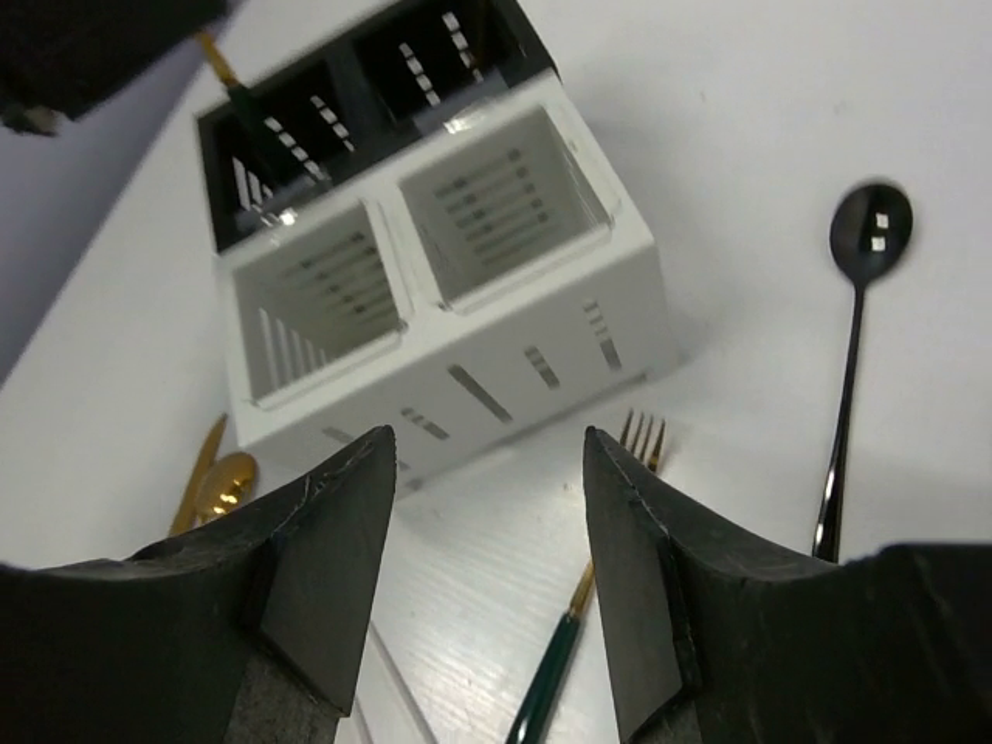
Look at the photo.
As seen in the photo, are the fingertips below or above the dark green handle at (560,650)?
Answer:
Above.
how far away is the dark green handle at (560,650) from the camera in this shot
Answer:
0.300m.
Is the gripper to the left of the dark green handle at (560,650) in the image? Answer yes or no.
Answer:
Yes.
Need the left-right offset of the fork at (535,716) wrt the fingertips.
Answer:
Right by 0.019m.
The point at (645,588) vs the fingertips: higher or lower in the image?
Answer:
Lower.
